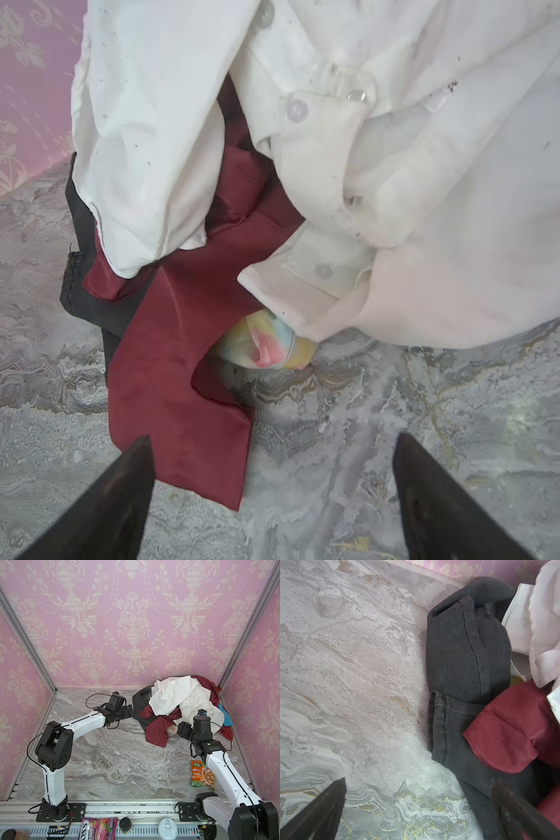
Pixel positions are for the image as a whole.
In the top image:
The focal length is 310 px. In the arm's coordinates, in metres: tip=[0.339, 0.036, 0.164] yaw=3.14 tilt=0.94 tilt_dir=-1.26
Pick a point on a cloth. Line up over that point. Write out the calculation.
Cloth: at (264, 347)
Going straight down, the gripper lands at: (348, 430)
Offset right in the picture ≈ -0.044 m
Offset up in the picture ≈ 0.050 m
Picture right, in the arm's axes = (cos(yaw), sin(yaw)) = (cos(3.14), sin(3.14)) = (-1.000, 0.002)
Picture up, in the arm's axes = (-sin(yaw), cos(yaw)) = (-0.002, -1.000)
Move = offset right × picture right + offset up × picture up = -0.044 × (-1.000, 0.002) + 0.050 × (-0.002, -1.000) = (0.044, -0.050) m
Target = tip + move = (0.339, 0.036) + (0.044, -0.050) = (0.383, -0.014) m
Length of the move = √(0.044² + (-0.050)²) = 0.067 m
Lined up before moving (within 0.02 m)? 0.067 ≥ 0.02, so no
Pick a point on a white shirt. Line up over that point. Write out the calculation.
White shirt: at (451, 169)
Going straight down, the gripper lands at: (348, 430)
Offset right in the picture ≈ 0.086 m
Offset up in the picture ≈ 0.136 m
Picture right, in the arm's axes = (cos(yaw), sin(yaw)) = (cos(3.14), sin(3.14)) = (-1.000, 0.002)
Picture up, in the arm's axes = (-sin(yaw), cos(yaw)) = (-0.002, -1.000)
Move = offset right × picture right + offset up × picture up = 0.086 × (-1.000, 0.002) + 0.136 × (-0.002, -1.000) = (-0.086, -0.136) m
Target = tip + move = (0.339, 0.036) + (-0.086, -0.136) = (0.253, -0.100) m
Length of the move = √((-0.086)² + (-0.136)²) = 0.161 m
Lined up before moving (within 0.02 m)? 0.161 ≥ 0.02, so no
